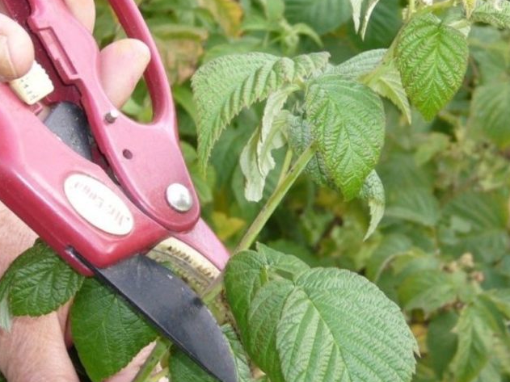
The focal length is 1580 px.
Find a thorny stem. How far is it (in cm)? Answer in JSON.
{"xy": [217, 284], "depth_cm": 54.4}
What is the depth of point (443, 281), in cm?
80.2
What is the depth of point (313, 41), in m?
0.90
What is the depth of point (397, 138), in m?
0.96
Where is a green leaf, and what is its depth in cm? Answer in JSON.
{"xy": [242, 88], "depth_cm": 52.2}
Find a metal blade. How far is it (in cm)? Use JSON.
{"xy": [173, 312], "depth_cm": 52.1}
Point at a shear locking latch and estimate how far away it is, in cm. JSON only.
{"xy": [32, 85], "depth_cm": 52.5}
